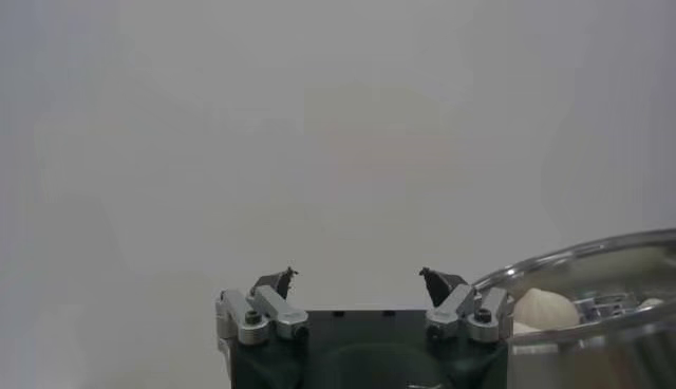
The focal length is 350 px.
Measured from the camera, the spot at pixel column 308, row 164 is 68 cm away.
The depth of the spot at pixel column 648, row 118 is 73 cm.
The distance from the camera to the spot at pixel column 102, row 133 is 65 cm.
The z-distance from the camera to the spot at pixel column 32, row 137 is 64 cm.
The spot at pixel column 380, row 211 lies at roughly 68 cm from the camera.
Looking through the camera, the spot at pixel column 342, row 203 is about 68 cm away.
The straight-line distance between the spot at pixel column 342, row 203 and the spot at pixel column 308, row 164 is 10 cm.
